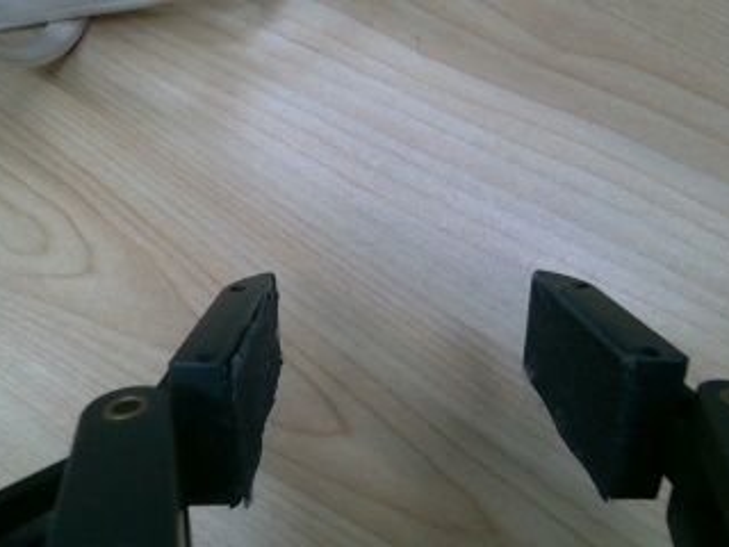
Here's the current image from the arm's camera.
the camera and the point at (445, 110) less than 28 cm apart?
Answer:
Yes.
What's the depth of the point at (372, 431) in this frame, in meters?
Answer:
0.116 m.
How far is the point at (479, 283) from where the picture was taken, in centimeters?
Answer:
12.5 cm.
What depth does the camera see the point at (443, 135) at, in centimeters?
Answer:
13.6 cm.
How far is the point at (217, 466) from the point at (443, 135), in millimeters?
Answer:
102 mm.
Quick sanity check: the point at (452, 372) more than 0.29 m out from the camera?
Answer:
No.
